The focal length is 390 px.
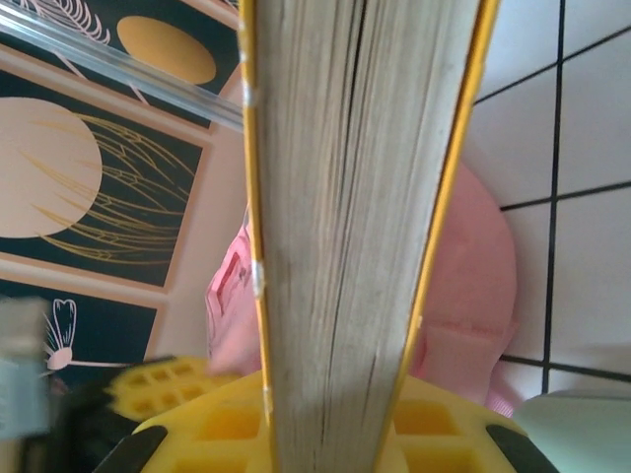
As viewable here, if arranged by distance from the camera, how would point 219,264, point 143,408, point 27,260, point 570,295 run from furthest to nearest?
point 219,264 > point 27,260 > point 570,295 > point 143,408

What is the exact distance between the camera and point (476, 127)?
12.31 inches

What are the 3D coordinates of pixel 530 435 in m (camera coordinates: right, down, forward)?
(0.104, 0.094, 0.186)

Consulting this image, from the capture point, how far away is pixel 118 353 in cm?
71.4

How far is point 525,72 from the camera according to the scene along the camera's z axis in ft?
0.933

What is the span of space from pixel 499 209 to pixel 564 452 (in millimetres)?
153

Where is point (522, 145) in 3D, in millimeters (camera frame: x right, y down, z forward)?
(145, -67, 271)

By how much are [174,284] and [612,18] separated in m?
0.740

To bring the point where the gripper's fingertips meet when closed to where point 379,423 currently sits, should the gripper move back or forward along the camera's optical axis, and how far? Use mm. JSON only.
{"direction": "back", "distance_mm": 31}

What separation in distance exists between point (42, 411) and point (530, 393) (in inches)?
9.59

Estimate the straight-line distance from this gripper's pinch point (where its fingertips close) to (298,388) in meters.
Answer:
0.040

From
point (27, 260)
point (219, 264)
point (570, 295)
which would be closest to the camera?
point (570, 295)

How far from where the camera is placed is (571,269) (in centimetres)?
22.0

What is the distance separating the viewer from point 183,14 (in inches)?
24.45

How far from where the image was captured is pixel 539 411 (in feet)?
0.612

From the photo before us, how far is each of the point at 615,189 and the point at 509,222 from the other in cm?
6.3

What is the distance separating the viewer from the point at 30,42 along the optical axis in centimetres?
70.2

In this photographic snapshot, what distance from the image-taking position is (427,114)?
45 millimetres

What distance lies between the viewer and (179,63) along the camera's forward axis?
2.450ft

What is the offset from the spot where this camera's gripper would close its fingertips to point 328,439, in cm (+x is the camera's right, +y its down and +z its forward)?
(0.0, -0.5, -3.5)

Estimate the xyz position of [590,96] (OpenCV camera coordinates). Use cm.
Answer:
(17.0, -8.9, 23.8)

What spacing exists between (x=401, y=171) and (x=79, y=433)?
7.84 inches

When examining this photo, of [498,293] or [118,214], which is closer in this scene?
[498,293]

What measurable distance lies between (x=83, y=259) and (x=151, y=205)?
158 millimetres

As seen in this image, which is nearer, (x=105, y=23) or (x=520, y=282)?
(x=520, y=282)

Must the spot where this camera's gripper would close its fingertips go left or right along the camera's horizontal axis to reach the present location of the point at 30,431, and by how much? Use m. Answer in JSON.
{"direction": "left", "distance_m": 0.119}
